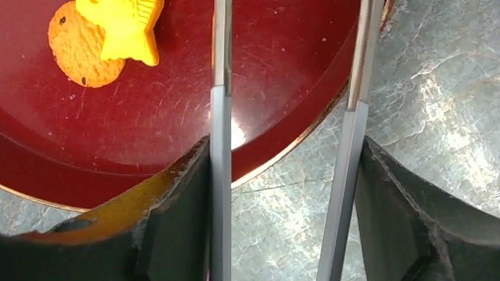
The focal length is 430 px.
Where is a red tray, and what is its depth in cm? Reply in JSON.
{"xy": [64, 141], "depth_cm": 23.4}
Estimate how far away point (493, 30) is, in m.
0.182
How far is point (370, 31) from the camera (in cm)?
12.1
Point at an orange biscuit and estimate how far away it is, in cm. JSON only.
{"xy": [76, 36], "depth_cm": 20.8}
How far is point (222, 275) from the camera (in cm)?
12.7
